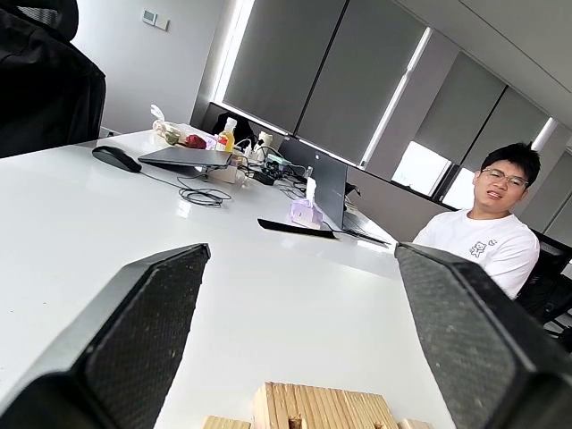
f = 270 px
Give the depth of the spot at <305, 398> relative to the camera. Report lengths in cm.
approx. 22.9 cm
Depth comparison between the spot at <336, 308> and the spot at <37, 318>: which is farther?
the spot at <336, 308>
Depth to the spot at <127, 294>, please. Report lengths in cm.
approx. 6.1 cm
how far is the spot at <497, 248> from the spot at <509, 305> in real life
Report lengths in cm.
approx. 119.6 cm
Compute the depth of the spot at <497, 248> in camera coordinates. Report lengths in cm.
approx. 101.7 cm
Depth of the spot at <63, 189> from the viewer, in cm?
approx. 44.1 cm
How far off is the spot at <509, 305> from whoever took this picture, in cm?
approx. 5.6 cm
